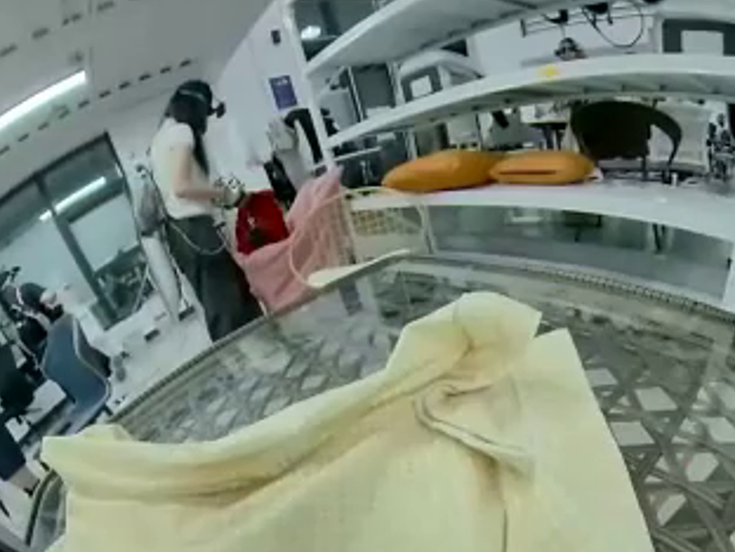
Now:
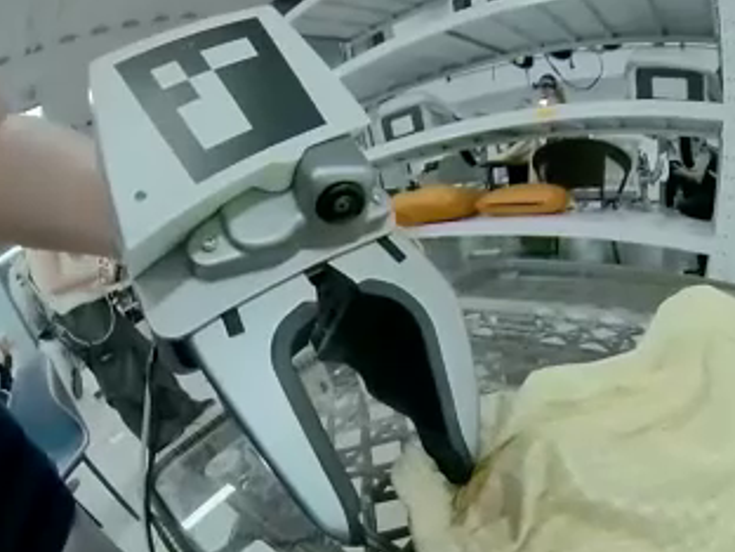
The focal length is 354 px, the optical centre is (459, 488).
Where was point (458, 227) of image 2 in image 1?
[471, 196]
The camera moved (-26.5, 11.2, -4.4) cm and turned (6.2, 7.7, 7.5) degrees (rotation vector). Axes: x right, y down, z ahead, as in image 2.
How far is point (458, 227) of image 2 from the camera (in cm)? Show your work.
Match in image 1: (471, 196)
Lens distortion: too large to triangulate
Depth by eye ≈ 126.9 cm
